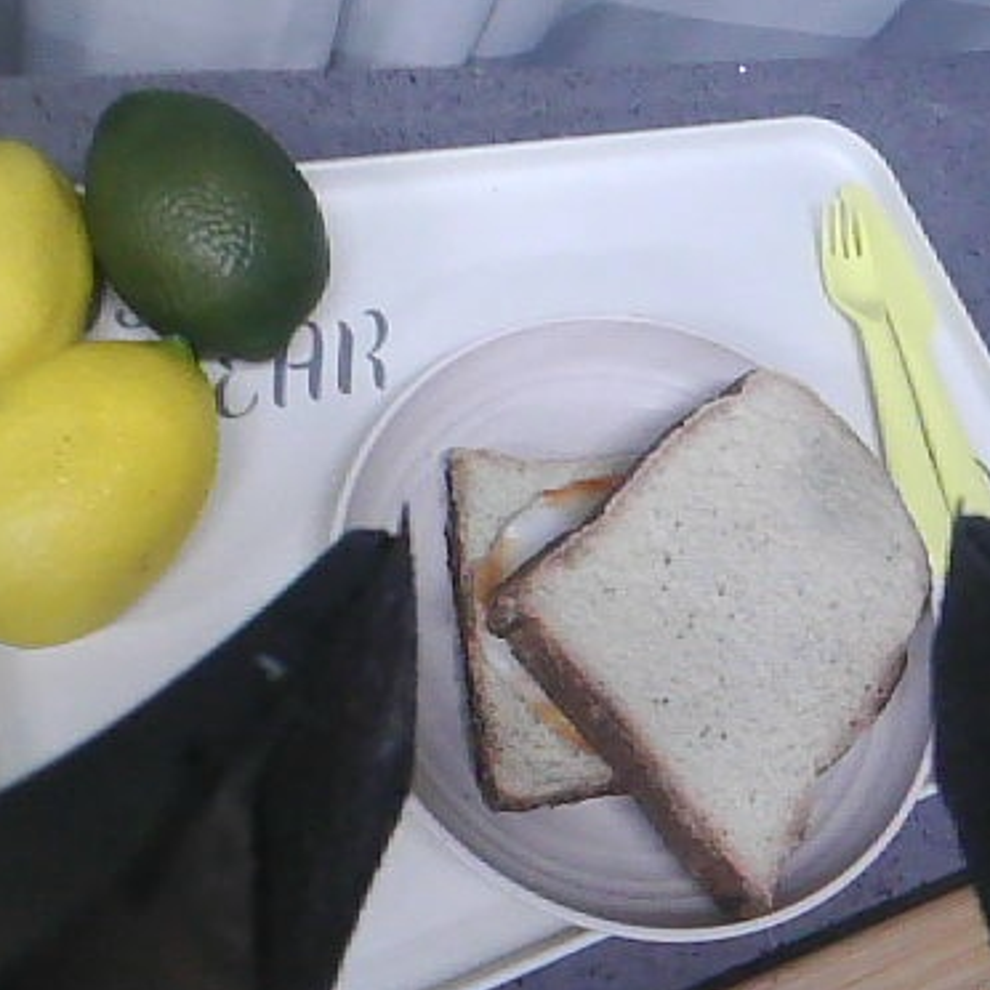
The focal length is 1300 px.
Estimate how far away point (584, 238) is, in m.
0.49
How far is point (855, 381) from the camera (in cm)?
50.4
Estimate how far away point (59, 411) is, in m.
0.33
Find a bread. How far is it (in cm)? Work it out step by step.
Location: (719, 626)
Edges: (621, 487), (850, 739)
Size in pixels = sqrt((850 - 621)^2 + (739 - 487)^2) = 341 px
Real size: about 10.0 cm
Distance = focal length * real size / size in pixels = 1300 * 10.0 / 341 = 38.1 cm
